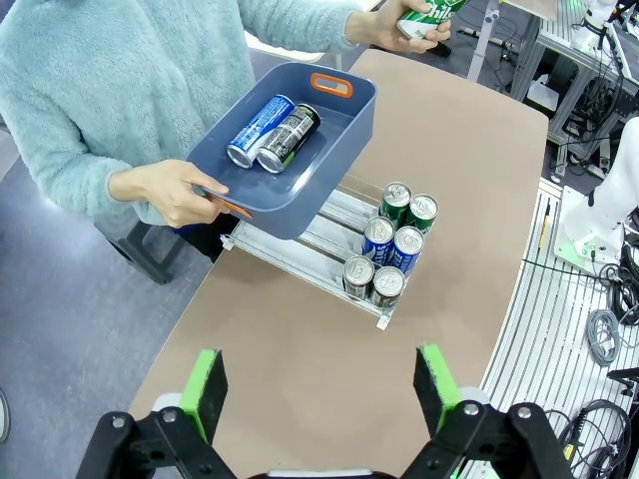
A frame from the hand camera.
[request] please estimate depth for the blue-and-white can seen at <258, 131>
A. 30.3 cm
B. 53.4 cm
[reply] B.
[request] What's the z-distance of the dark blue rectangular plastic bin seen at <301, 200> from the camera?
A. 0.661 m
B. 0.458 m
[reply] B.
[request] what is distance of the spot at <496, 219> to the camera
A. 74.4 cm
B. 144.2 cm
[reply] A.
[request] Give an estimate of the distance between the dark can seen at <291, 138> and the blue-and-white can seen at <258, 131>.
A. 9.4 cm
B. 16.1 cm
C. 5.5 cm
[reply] C.
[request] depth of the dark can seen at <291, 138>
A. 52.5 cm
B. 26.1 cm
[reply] A.
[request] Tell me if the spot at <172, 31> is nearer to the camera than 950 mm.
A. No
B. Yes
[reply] B.
